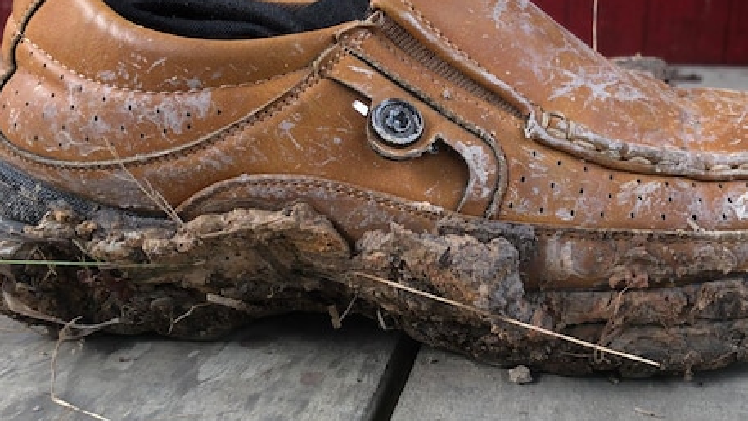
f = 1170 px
Q1. Measure the dry grass straw near [511, 321] for me, longest side.
1: 44.3 centimeters 2: 4.3 centimeters 3: 20.3 centimeters 4: 9.3 centimeters
A1. 4

Q2. Please tell me the depth of the brown leather shoe near [424, 171] as seen from the camera.
1: 126.6 centimeters 2: 66.0 centimeters 3: 17.9 centimeters 4: 34.4 centimeters
A2. 4

